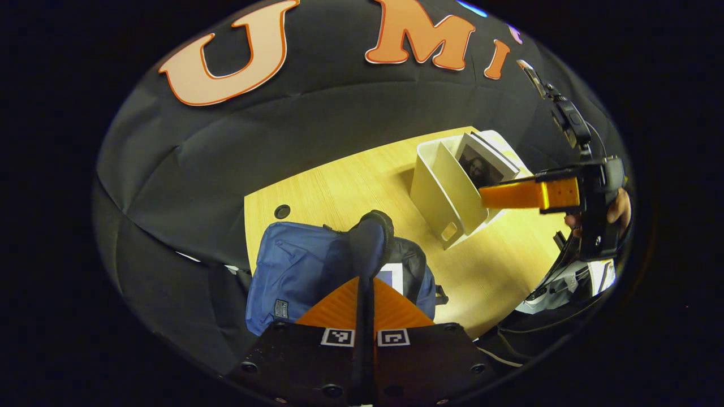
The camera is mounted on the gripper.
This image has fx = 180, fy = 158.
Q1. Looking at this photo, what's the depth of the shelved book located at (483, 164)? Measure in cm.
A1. Approximately 34.5 centimeters.

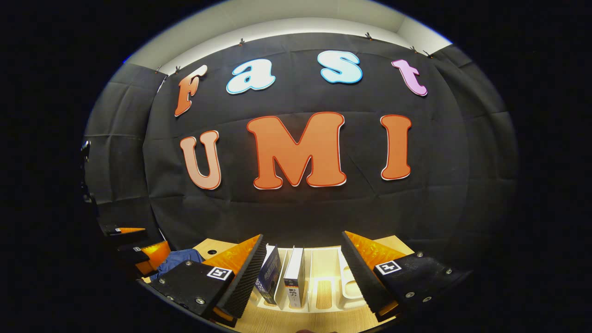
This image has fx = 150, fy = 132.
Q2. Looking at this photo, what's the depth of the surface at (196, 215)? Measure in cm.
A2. Approximately 67.9 centimeters.

